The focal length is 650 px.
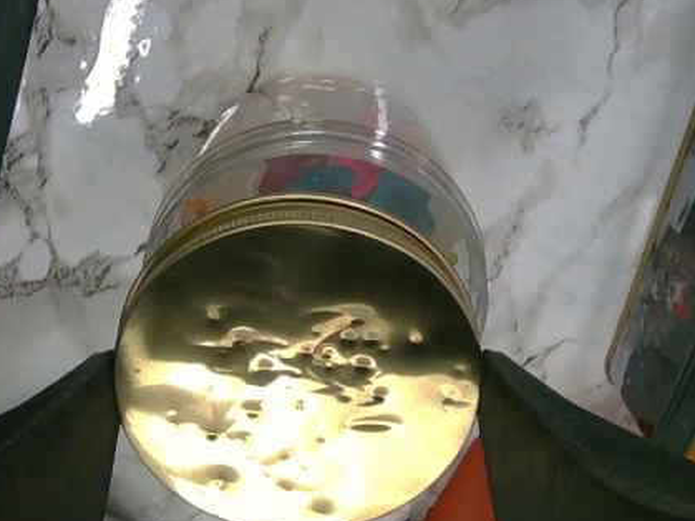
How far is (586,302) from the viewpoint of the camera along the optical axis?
0.227m

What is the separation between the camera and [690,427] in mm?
185

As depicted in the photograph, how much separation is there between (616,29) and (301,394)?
135mm

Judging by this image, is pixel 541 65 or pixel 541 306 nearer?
pixel 541 65

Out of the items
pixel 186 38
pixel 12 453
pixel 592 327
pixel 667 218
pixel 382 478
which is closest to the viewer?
pixel 12 453

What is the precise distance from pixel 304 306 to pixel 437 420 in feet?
0.132

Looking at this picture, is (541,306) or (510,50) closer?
(510,50)

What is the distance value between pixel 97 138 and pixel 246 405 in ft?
0.346

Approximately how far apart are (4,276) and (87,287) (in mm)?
28

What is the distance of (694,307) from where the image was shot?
0.187 metres

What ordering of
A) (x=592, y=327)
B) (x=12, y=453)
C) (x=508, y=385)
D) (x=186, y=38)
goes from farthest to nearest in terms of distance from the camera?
(x=592, y=327) > (x=186, y=38) > (x=508, y=385) > (x=12, y=453)

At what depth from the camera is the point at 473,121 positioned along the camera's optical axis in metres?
0.197

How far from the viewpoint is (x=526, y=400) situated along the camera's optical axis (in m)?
0.113

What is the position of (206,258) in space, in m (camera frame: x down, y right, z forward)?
(0.000, -0.027, 0.126)

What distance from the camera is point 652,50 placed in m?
0.188

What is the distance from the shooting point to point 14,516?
3.60 inches

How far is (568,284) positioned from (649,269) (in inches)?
1.01

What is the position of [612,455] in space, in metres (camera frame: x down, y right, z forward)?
(0.026, 0.035, 0.086)

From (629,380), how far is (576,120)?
0.090m

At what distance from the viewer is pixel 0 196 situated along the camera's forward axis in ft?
0.674

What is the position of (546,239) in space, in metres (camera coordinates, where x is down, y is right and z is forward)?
(-0.007, 0.065, 0.215)

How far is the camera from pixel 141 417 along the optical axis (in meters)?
0.140

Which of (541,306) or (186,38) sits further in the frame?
(541,306)
